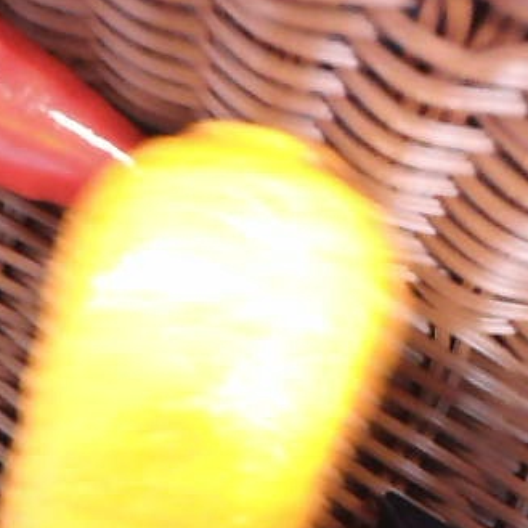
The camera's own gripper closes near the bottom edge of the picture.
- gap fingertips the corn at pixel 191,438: 3.7 centimeters.
